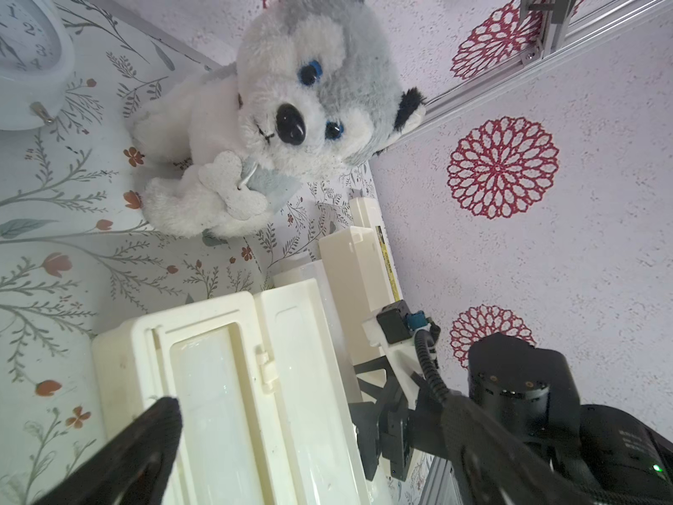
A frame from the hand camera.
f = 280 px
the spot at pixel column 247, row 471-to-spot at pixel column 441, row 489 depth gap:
43.4 cm
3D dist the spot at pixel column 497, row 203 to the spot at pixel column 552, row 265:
16.2 cm
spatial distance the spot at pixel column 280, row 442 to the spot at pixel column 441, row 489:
60.7 cm
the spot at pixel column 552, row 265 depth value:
61.8 cm
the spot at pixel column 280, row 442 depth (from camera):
21.5 cm
